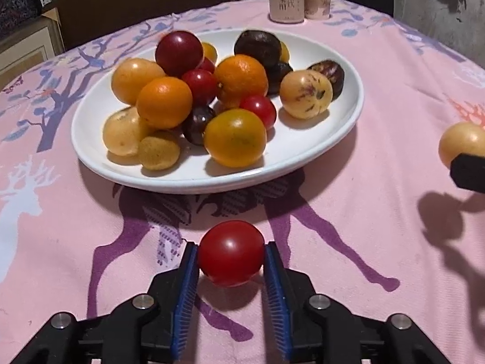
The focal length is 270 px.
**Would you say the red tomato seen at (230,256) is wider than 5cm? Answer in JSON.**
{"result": false}

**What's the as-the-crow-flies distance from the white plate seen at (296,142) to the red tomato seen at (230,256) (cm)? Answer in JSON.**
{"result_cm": 11}

